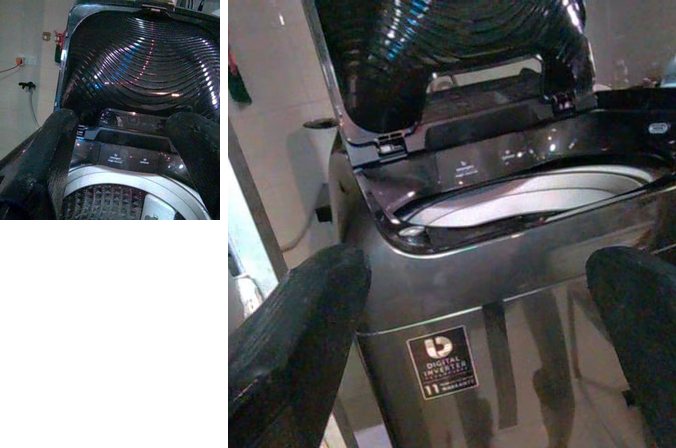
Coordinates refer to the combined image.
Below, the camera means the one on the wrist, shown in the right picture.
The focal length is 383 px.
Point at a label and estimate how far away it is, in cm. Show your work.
Position in the image: (444, 360)
Opposite edges: (416, 370), (469, 356)
Size in pixels = √((469 − 416)² + (370 − 356)²) = 55 px
Physical size ≈ 4.9 cm
Distance from the camera = focal length × physical size ÷ size in pixels = 383 × 4.9 ÷ 55 = 34.1 cm
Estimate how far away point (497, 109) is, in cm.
66.1
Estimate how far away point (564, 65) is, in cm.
66.9
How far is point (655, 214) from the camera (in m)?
0.334
